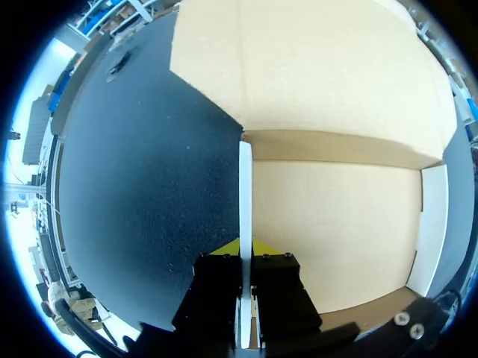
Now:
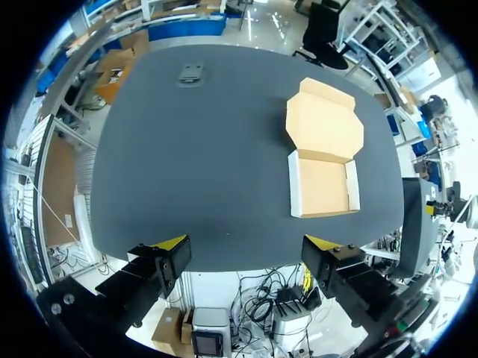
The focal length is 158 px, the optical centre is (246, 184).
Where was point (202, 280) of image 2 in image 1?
hidden
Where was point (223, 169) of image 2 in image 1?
[117, 205]
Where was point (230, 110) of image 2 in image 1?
[142, 87]
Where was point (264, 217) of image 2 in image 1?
hidden
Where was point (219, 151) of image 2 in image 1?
[115, 169]
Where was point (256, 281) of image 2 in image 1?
hidden
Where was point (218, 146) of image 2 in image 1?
[114, 161]
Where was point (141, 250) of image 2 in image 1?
on the gripper
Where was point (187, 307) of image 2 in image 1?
hidden
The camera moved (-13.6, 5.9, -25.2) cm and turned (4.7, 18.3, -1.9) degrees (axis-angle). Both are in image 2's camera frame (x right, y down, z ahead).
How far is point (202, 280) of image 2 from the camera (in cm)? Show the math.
In image 1: hidden, so can't triangulate
Estimated depth ~ 87.7 cm
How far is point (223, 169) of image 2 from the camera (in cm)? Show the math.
In image 1: (117, 205)
Lens distortion: too large to triangulate
Estimated depth ~ 33.2 cm
